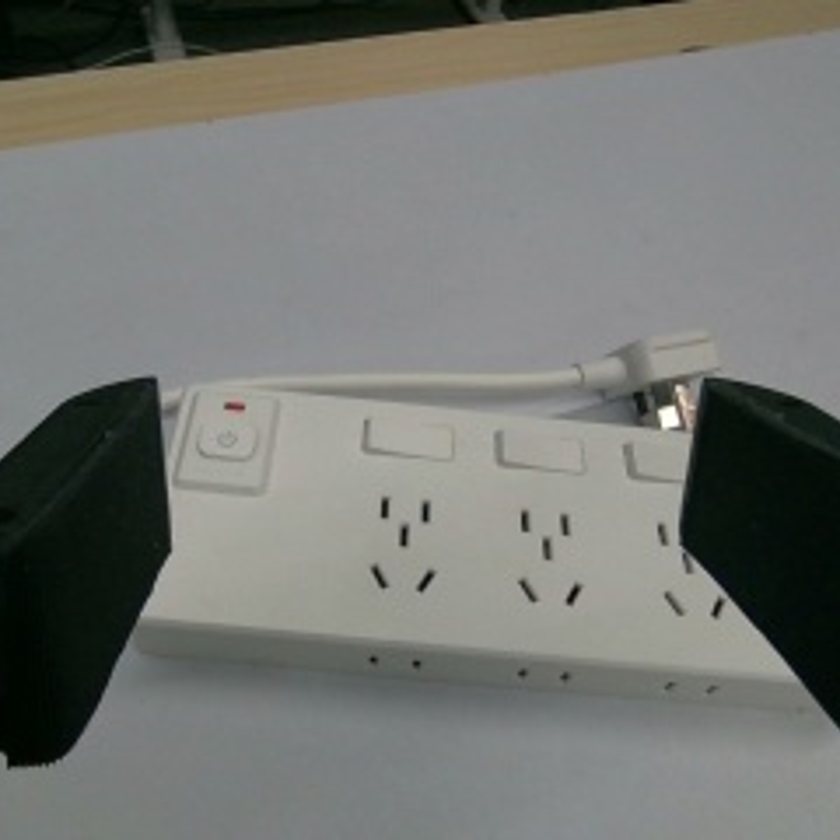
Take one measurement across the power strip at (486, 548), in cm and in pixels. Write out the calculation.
Physical size ~ 8.6 cm
Opposite edges: (474, 679), (498, 418)
Size in pixels = sqrt((498 - 474)**2 + (679 - 418)**2) = 262 px
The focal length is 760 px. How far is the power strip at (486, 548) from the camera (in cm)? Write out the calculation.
Depth = focal length * physical size / size in pixels = 760 * 8.6 / 262 = 24.9 cm
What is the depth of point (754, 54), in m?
0.48
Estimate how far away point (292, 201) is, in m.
0.36
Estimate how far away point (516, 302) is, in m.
0.33
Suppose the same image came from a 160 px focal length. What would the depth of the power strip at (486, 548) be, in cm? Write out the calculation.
Depth = focal length * physical size / size in pixels = 160 * 8.6 / 262 = 5.3 cm
